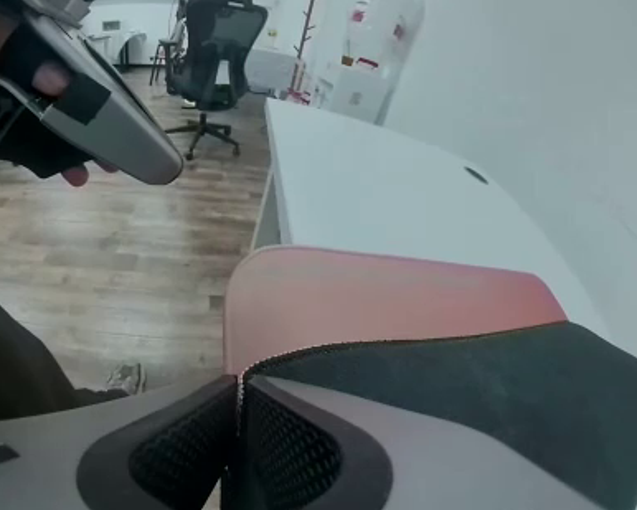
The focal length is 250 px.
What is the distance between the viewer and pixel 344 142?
0.385 meters

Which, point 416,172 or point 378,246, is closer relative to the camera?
point 378,246

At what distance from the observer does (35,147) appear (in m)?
0.077

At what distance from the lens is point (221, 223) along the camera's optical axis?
125.3cm

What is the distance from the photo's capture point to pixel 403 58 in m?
1.064

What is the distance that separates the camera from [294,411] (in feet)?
0.252

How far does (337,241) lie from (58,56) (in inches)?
7.97

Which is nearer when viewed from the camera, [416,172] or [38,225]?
[416,172]

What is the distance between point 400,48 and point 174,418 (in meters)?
1.519

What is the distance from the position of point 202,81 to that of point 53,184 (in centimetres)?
118.2

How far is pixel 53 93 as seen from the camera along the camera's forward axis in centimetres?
5.3

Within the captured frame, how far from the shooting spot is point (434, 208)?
0.325m

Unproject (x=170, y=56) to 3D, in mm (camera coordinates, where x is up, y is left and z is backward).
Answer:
(1520, 1010, -1348)

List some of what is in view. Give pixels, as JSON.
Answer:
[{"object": "mat", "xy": [452, 390]}]

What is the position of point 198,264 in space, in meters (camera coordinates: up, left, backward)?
(-0.046, 0.527, -1.019)

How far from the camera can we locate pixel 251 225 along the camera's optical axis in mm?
1327

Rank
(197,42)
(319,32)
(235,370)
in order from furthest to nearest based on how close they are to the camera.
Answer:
(319,32), (197,42), (235,370)

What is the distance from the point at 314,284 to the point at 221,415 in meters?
0.089
